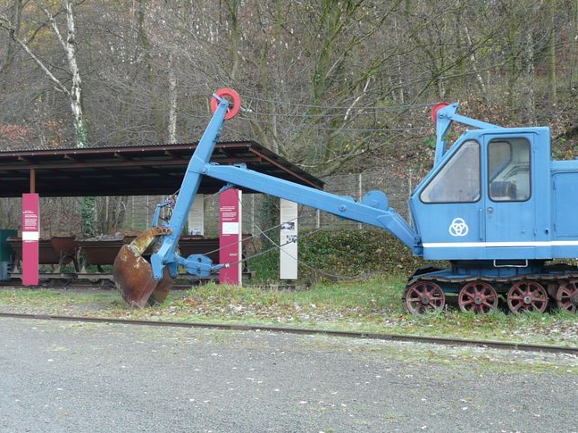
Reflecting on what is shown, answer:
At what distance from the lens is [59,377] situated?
7655 mm

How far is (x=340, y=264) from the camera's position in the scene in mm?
21160

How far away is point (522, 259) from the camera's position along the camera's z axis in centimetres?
1133

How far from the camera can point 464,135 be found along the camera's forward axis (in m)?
11.5

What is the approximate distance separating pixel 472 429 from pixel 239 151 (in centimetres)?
1147

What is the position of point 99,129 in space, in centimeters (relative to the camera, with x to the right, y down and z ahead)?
(-822, -376, 3003)

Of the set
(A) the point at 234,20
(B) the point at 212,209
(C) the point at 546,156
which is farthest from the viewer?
(B) the point at 212,209

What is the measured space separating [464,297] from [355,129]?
30.9 feet

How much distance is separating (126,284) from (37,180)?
936cm

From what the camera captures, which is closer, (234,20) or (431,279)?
(431,279)

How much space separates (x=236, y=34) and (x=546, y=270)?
12033 millimetres

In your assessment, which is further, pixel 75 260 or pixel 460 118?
pixel 75 260

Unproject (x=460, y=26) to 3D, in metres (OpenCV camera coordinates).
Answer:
(5.02, -5.59, 21.09)

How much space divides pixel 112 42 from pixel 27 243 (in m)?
13.7

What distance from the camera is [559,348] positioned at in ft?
30.6

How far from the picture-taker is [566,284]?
11539mm

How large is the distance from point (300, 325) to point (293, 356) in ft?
9.03

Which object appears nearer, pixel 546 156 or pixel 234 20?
pixel 546 156

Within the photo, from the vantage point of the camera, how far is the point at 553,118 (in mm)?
22347

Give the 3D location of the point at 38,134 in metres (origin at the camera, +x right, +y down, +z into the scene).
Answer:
(-10.00, -3.29, 27.51)

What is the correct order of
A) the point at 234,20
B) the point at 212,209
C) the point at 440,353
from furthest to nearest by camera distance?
the point at 212,209 > the point at 234,20 > the point at 440,353

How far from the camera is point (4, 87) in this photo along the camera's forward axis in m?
28.5

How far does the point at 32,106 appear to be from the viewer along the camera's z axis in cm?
2928
